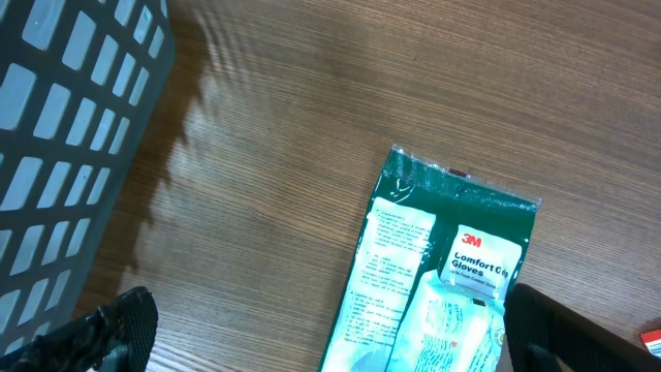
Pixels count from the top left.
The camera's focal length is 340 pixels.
(1) How far away from the fingertips is the green glove package seen at (x=444, y=239)? Report lengths in cm. Use a full sentence.
Solution: The gap from the gripper tips to the green glove package seen at (x=444, y=239) is around 19.9 cm.
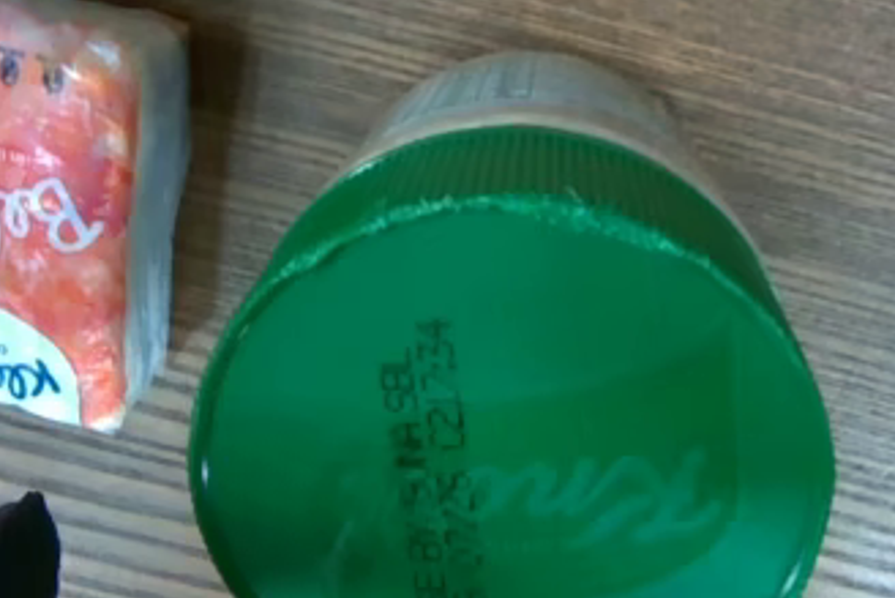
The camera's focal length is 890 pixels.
(2) How far away from the fingertips is the green-lidded jar seen at (x=511, y=468)? Report lengths in cm. Use a full sentence.
Solution: The gap from the gripper tips to the green-lidded jar seen at (x=511, y=468) is around 1.3 cm.
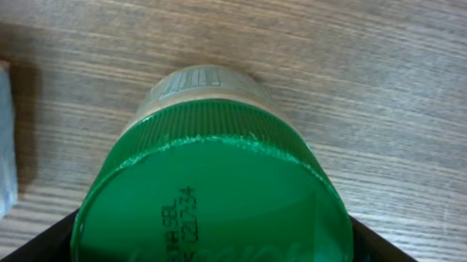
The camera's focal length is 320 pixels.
(3) How far away from the fingertips is the green-lidded jar seen at (x=212, y=207)? Report lengths in cm. Use a full sentence.
Solution: The gap from the gripper tips to the green-lidded jar seen at (x=212, y=207) is around 2.8 cm.
